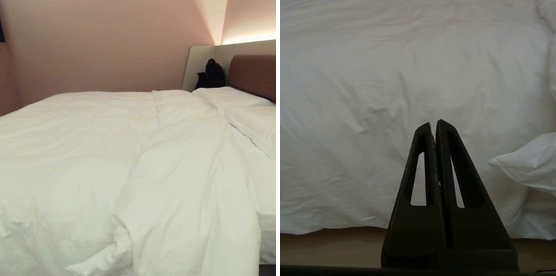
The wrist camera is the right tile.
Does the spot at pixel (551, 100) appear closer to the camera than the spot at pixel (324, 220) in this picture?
Yes.

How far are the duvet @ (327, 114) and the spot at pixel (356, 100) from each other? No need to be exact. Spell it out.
Six centimetres.

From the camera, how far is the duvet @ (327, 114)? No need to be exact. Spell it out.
Forty-six centimetres.

